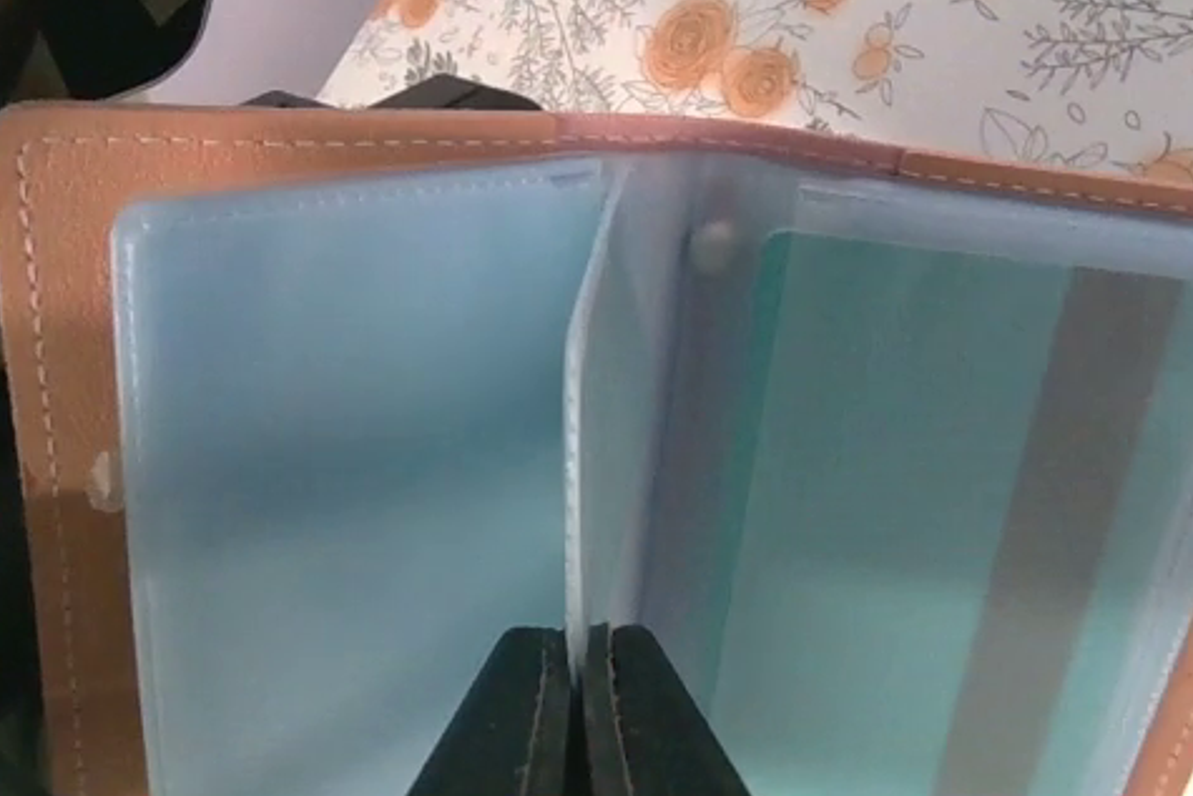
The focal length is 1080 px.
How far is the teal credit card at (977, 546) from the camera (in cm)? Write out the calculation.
Actual size ~ 4.5 cm
Endpoints: (727, 510), (1157, 572)
Size in pixels = sqrt((1157 - 727)**2 + (572 - 510)**2) = 434 px
Distance from the camera = focal length * actual size / size in pixels = 1080 * 4.5 / 434 = 11.2 cm
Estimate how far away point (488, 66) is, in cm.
48.3
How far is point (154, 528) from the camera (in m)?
0.11
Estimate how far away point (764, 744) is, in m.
0.13
